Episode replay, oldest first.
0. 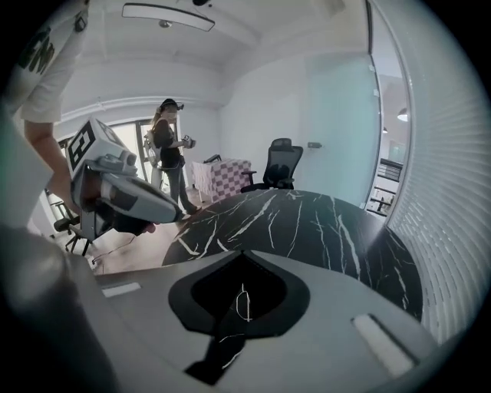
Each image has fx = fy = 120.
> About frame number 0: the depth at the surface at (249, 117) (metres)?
2.06m.
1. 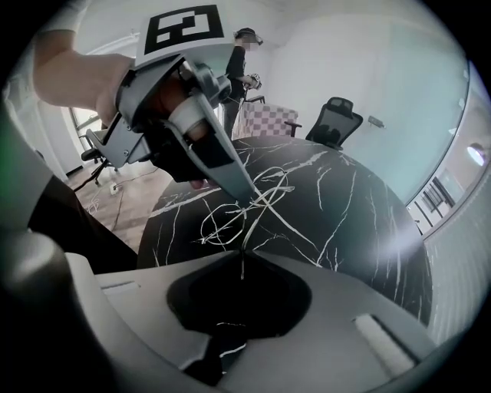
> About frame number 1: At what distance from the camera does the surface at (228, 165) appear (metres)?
0.09m.
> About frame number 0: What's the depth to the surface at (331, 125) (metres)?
1.17m.
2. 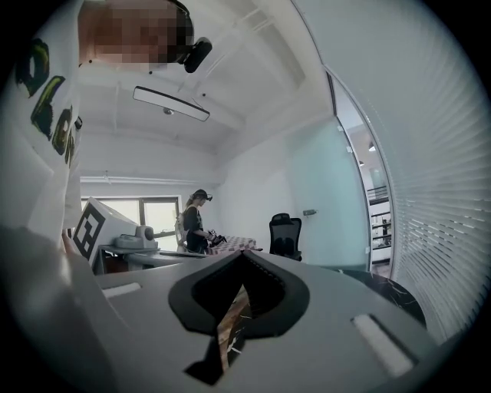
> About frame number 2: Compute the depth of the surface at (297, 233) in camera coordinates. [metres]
1.48m.
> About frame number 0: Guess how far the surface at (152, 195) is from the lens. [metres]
0.11m.
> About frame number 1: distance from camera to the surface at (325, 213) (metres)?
0.18m.
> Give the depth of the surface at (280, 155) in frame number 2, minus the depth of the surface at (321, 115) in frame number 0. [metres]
0.82m.
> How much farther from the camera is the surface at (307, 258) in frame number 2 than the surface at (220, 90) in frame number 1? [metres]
1.51m.
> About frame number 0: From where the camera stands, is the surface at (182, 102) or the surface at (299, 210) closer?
The surface at (299, 210).
